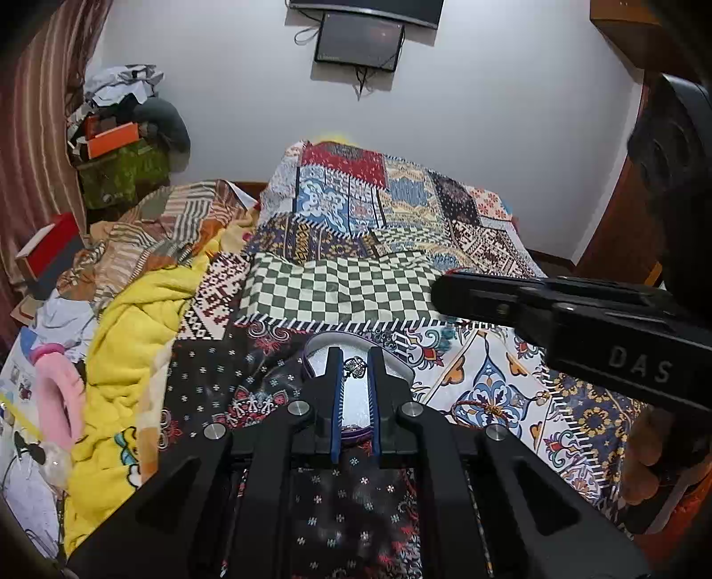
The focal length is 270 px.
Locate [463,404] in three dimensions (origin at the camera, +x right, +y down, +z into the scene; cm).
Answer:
(10.8, 12.0, 24.6)

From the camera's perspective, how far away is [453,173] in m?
1.455

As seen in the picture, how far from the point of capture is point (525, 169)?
139.3 cm

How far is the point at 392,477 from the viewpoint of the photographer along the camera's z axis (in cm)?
17.6

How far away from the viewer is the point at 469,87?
42.85 inches

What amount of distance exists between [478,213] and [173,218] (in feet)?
3.176

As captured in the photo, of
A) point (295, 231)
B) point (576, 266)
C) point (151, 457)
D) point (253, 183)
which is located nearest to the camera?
point (151, 457)

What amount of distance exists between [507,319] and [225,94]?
1.610 meters

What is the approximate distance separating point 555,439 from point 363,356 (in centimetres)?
24.6

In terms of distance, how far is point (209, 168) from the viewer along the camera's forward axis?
4.421ft

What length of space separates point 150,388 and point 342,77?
57.24 inches

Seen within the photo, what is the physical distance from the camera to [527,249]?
6.002 feet

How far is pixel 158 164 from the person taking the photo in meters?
1.111

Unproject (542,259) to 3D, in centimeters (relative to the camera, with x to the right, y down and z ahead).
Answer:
(151.4, -22.6, 186.3)

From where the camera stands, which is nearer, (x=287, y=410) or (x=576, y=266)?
(x=287, y=410)

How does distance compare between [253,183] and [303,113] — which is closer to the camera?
[253,183]

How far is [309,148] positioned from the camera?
0.701 metres

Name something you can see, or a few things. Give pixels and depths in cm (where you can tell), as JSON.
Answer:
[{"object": "patchwork quilt", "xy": [338, 290], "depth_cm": 31.8}, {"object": "purple heart-shaped box", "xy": [317, 350], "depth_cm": 24.2}, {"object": "yellow blanket", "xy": [129, 339], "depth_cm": 26.0}, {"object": "small silver ornament", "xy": [355, 366]}]
